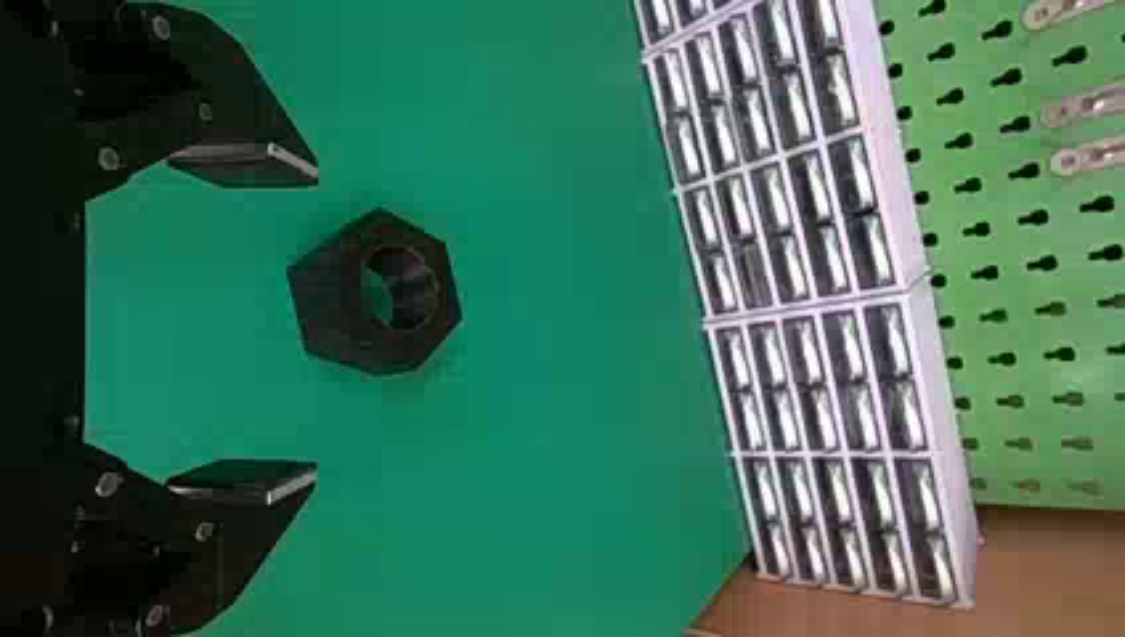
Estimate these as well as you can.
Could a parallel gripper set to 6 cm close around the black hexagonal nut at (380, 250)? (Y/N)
N
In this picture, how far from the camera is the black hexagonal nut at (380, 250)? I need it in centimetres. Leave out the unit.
35.9
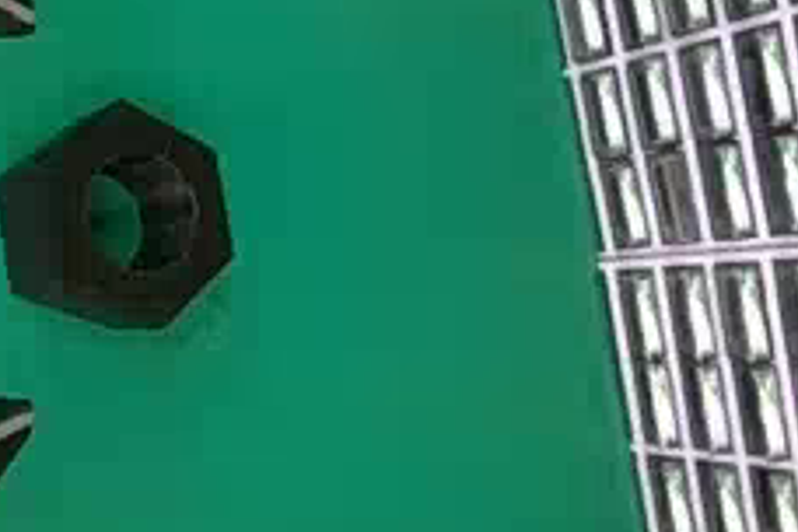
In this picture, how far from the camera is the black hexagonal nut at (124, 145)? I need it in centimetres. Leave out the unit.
31.6
